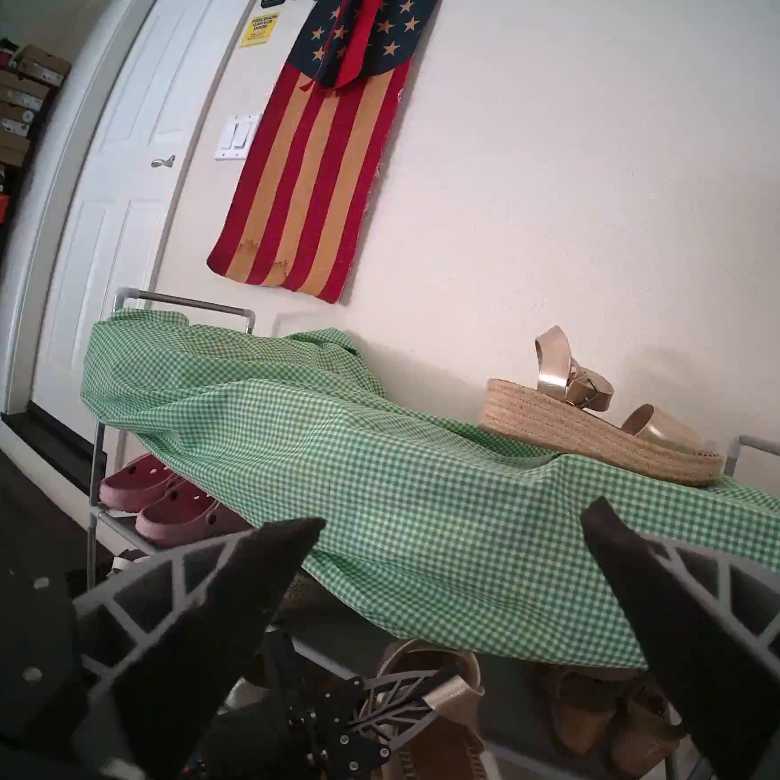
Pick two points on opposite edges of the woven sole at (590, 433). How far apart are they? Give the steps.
True span: about 24.7 cm
Opposite edges: (484, 401), (720, 474)
Apparent span = sqrt((720 - 484)^2 + (474 - 401)^2) = 247 px
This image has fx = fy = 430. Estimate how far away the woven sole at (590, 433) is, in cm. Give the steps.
Distance = focal length * true span / apparent span = 430 * 24.7 / 247 = 43.0 cm
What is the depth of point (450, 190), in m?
0.728
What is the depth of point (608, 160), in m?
0.636
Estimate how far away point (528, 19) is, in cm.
68.0
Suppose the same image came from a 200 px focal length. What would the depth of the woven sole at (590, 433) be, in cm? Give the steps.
Distance = focal length * true span / apparent span = 200 * 24.7 / 247 = 20.0 cm
